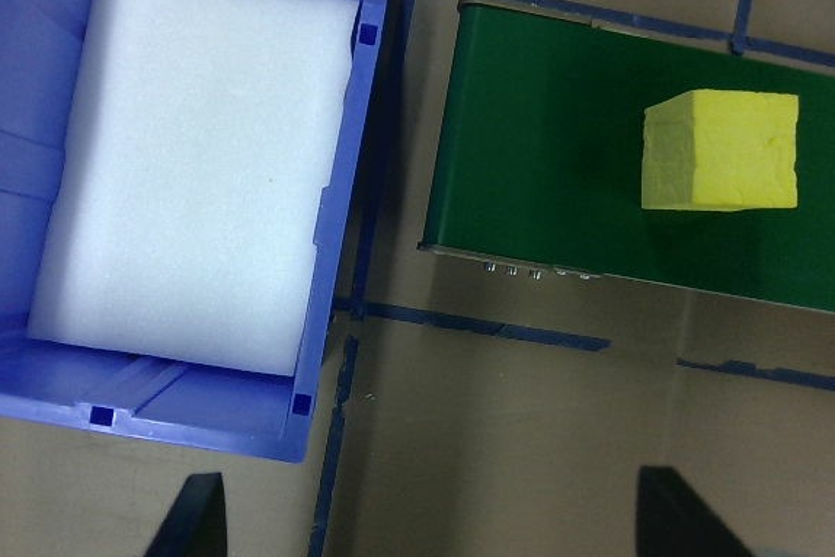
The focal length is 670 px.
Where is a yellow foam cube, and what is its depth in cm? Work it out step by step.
Position in the image: (720, 147)
Edge pixels: (645, 148), (795, 151)
Apparent span = √((795 − 645)² + (151 − 148)²) = 150 px
True span ≈ 8.0 cm
Distance = focal length × true span / apparent span = 670 × 8.0 / 150 = 35.7 cm
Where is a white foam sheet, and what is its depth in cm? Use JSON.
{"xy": [216, 71], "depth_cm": 44.1}
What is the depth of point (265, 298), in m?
0.440
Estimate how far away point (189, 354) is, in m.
0.436
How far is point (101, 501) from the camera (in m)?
0.467
